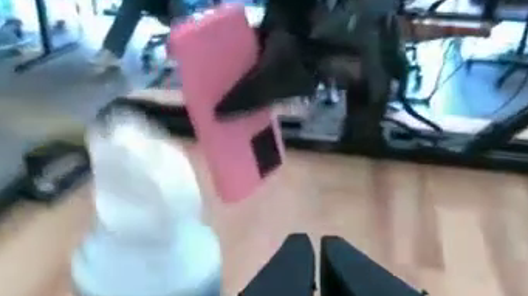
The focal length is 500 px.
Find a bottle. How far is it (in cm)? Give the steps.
Pixel: (147, 258)
Endpoints: (90, 233), (214, 233)
Size in pixels = 214 − 90 = 124 px
Real size ≈ 5.3 cm
Depth = focal length × real size / size in pixels = 500 × 5.3 / 124 = 21.4 cm
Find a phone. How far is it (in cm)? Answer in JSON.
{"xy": [212, 41], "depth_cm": 36.2}
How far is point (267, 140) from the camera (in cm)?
41.6
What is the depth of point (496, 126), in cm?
62.4
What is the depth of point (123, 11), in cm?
334.4
